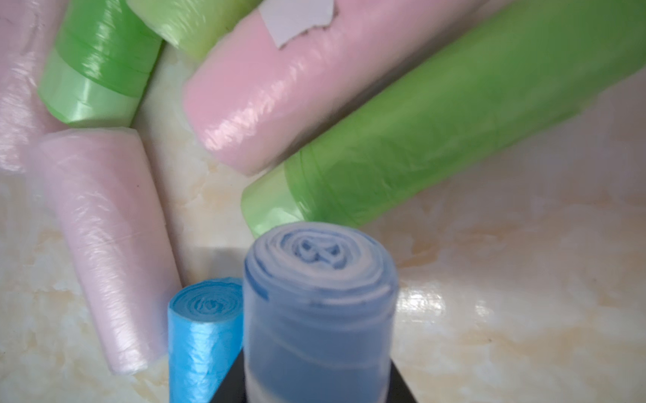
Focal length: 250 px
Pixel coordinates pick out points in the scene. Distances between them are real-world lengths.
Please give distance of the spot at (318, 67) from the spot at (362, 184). 1.7 inches
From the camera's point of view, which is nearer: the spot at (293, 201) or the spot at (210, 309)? the spot at (293, 201)
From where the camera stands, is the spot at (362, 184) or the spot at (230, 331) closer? the spot at (362, 184)
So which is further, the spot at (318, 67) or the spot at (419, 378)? the spot at (419, 378)
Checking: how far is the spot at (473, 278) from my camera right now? 5.3 inches
